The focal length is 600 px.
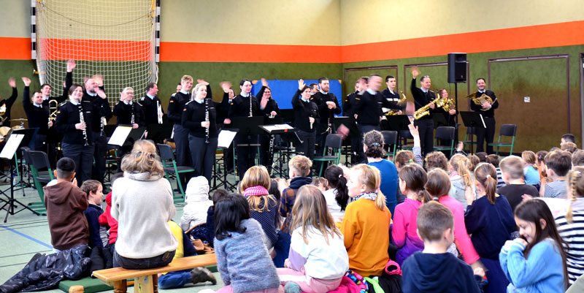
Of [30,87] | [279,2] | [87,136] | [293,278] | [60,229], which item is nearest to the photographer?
[293,278]

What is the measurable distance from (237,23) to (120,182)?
12284 millimetres

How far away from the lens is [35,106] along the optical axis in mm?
10516

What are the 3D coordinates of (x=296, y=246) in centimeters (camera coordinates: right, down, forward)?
(3, 67, 402)

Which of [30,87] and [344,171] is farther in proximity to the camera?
[30,87]

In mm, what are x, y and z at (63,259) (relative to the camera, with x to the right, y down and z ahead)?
(-2013, 989, 5312)

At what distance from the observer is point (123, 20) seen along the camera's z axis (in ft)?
46.7

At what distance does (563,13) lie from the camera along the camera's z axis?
13.0 m

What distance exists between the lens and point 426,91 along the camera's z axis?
502 inches

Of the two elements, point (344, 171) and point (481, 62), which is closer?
point (344, 171)

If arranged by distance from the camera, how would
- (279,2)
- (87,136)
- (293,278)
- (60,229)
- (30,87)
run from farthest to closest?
(279,2) > (30,87) > (87,136) > (60,229) > (293,278)

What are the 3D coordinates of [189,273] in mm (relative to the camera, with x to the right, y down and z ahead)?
(-889, 1101, 5234)

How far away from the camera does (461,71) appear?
1134cm

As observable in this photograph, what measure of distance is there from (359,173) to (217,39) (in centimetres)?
1209

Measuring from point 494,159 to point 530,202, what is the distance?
151 inches

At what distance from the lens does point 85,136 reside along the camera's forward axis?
8.69 m

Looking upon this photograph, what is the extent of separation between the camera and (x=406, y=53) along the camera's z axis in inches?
630

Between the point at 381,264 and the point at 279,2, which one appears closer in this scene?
the point at 381,264

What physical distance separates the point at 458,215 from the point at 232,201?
1633 mm

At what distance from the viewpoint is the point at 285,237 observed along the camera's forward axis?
4996 mm

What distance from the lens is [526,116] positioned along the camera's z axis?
45.9 feet

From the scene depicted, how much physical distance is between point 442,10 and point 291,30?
164 inches

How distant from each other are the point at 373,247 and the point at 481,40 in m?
11.4
